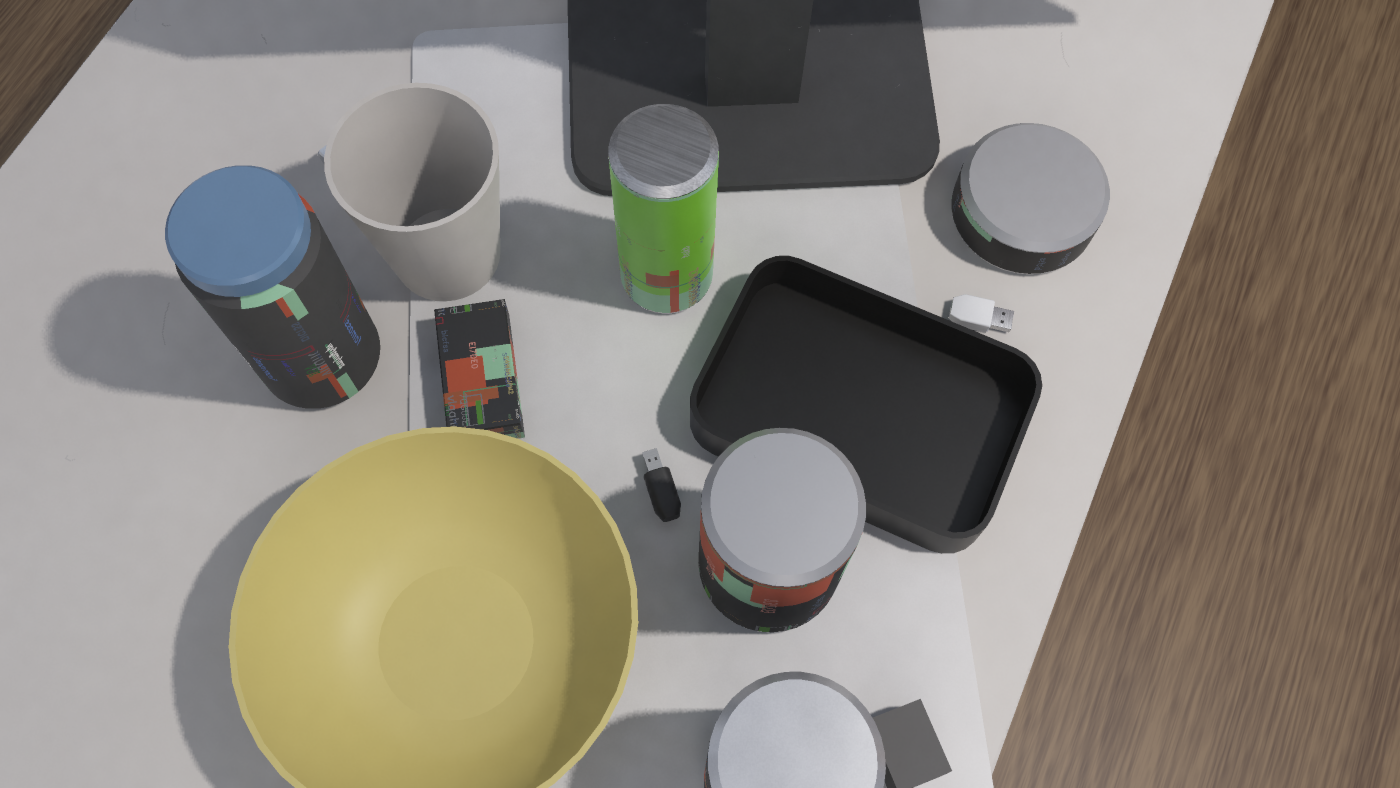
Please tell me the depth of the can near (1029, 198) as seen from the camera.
71.0 centimetres from the camera.
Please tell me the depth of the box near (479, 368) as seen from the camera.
67.9 centimetres from the camera.
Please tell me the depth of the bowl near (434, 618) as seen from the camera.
64.6 centimetres from the camera.
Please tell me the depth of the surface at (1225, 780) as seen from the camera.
126.6 centimetres from the camera.
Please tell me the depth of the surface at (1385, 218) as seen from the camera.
151.2 centimetres from the camera.
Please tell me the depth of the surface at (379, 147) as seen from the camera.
67.2 centimetres from the camera.
